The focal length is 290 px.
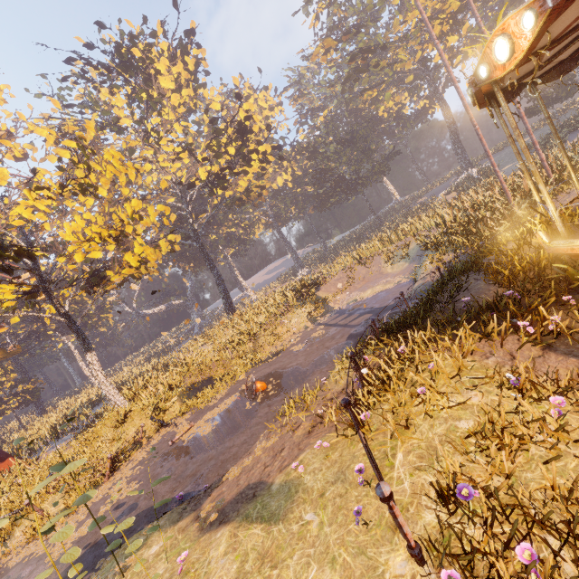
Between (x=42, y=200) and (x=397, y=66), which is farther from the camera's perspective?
(x=397, y=66)

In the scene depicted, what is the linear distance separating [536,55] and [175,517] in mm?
11701

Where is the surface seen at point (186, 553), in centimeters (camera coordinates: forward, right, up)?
(431, -153, -393)

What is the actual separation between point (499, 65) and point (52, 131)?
14828 mm

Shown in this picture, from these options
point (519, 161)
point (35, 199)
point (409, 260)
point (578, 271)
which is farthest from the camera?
point (409, 260)

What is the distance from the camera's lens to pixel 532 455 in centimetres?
338

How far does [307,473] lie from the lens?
5062 mm

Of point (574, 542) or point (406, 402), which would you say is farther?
point (406, 402)

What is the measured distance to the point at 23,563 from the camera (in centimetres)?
823

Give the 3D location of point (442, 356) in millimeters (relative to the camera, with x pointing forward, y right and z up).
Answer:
(5348, 2833, -1245)

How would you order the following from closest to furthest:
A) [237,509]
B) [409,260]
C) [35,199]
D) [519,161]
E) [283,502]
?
[283,502] < [237,509] < [519,161] < [35,199] < [409,260]

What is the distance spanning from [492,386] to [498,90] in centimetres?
540

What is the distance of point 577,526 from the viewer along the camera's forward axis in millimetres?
2664

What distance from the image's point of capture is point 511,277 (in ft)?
24.6

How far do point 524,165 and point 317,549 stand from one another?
8.92 metres

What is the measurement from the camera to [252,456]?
286 inches

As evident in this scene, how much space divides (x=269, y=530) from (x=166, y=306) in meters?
62.5

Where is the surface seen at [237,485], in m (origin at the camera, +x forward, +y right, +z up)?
(6.42, -1.15, -4.34)

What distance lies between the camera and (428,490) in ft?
11.8

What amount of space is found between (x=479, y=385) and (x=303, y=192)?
5709 cm

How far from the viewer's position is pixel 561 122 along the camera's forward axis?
31.8 metres

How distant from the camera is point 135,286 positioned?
611 inches

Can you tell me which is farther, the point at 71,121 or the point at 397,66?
the point at 397,66
